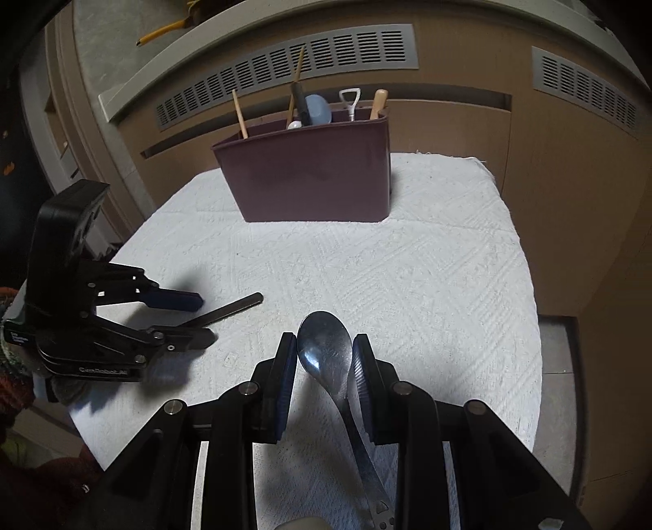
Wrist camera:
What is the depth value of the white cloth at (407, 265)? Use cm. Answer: 20
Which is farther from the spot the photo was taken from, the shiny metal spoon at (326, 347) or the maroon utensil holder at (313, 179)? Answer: maroon utensil holder
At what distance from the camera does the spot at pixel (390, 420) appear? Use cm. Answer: 7
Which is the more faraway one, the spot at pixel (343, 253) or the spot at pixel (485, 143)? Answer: spot at pixel (485, 143)
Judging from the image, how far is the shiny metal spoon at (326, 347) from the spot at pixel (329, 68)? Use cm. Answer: 41
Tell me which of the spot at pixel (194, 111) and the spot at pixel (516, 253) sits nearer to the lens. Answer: spot at pixel (516, 253)
